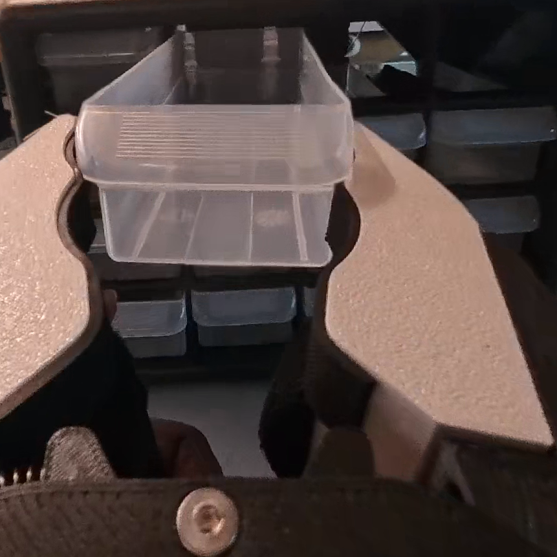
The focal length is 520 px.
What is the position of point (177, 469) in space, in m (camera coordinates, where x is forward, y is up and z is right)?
(0.255, -0.081, -0.047)

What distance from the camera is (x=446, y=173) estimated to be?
10.37 inches

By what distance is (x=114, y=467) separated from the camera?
9.28 inches

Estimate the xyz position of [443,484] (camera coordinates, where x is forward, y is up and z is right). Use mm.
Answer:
(71, -23, 19)

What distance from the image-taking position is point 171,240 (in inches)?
4.30

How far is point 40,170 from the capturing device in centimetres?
9.7

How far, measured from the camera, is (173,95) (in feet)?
0.63

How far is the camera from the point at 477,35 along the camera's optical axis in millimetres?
232

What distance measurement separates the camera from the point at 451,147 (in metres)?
0.26

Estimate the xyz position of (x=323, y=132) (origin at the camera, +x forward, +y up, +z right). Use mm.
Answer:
(96, 28, 8)

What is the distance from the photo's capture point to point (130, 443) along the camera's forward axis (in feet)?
0.81

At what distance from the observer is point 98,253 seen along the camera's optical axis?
0.26m
